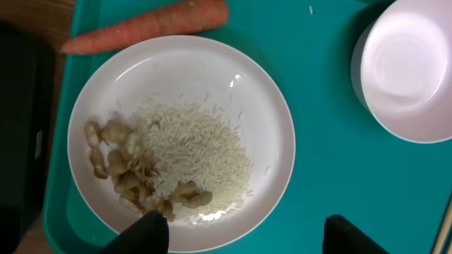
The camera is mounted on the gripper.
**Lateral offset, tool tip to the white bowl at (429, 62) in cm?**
Probably 16.5 cm to the right.

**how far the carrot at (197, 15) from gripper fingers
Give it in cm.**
My estimate: 18.2 cm.

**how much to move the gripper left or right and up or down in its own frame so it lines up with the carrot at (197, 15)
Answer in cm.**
It's 3.6 cm to the left and 3.5 cm up in the gripper's frame.

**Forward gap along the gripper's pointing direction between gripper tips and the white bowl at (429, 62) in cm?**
Approximately 20.7 cm.

